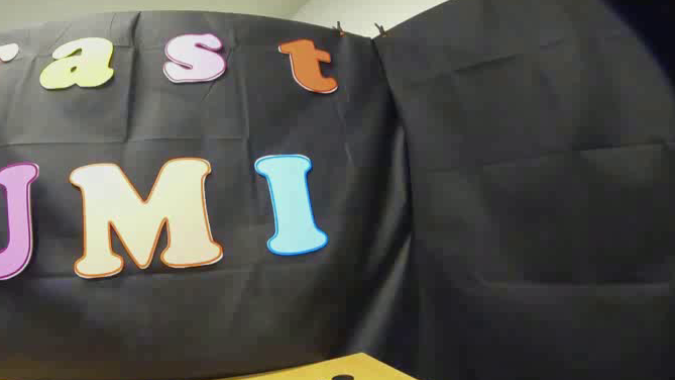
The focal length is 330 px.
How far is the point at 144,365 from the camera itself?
575 mm

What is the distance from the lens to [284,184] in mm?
876

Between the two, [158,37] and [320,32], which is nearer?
[158,37]

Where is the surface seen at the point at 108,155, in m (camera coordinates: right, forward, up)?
(-0.546, 0.654, 0.124)

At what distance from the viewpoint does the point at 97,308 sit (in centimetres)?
54.1

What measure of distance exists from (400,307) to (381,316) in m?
0.09

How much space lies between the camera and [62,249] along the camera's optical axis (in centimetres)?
52.7

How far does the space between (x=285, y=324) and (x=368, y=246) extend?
0.37 metres

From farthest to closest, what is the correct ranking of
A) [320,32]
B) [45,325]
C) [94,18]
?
[320,32], [94,18], [45,325]

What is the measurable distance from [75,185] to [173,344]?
1.676ft

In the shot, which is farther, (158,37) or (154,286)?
(158,37)

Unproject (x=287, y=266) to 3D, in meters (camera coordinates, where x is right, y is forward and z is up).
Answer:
(-0.127, 0.812, -0.223)

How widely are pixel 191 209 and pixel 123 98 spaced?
411mm

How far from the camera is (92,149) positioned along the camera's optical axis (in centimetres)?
63.4

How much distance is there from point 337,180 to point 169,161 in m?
0.48

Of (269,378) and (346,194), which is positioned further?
(346,194)

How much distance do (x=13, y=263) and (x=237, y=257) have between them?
1.875 feet

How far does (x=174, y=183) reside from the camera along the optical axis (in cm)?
72.2

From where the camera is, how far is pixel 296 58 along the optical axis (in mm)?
1070

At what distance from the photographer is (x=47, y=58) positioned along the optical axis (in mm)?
613

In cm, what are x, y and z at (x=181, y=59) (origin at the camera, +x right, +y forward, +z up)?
(-43.1, 84.9, 48.2)

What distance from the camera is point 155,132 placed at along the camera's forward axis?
73.8cm

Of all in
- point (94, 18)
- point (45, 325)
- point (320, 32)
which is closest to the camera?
point (45, 325)
